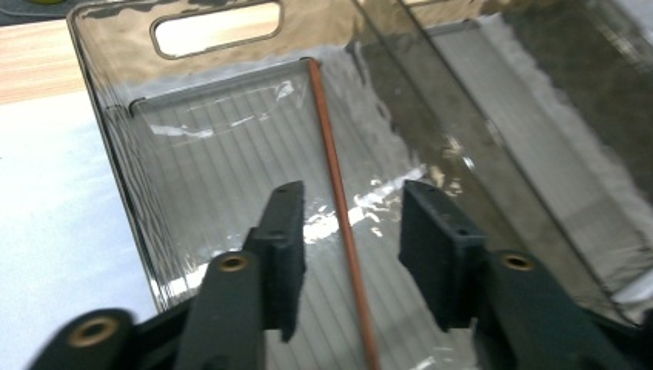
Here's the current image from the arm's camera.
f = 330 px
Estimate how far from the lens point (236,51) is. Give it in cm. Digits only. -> 24.1
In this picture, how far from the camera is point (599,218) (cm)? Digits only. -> 26.6
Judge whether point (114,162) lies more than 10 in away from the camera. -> No
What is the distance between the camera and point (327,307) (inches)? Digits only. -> 7.9
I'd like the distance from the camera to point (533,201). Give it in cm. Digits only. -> 17.3
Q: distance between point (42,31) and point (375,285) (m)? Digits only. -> 0.305
